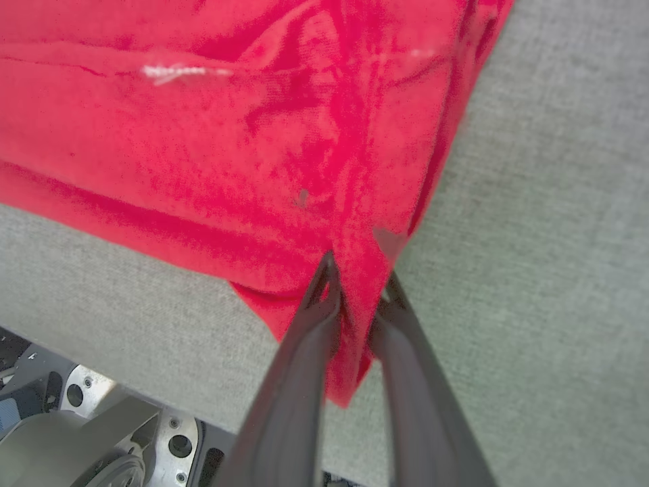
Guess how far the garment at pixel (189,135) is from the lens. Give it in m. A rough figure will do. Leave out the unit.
0.11
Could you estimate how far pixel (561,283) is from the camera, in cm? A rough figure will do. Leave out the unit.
9
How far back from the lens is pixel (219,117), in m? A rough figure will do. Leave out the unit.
0.10
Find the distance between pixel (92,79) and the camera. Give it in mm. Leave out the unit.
111
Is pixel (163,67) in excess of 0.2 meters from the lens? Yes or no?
No
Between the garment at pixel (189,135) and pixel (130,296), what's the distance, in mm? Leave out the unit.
67
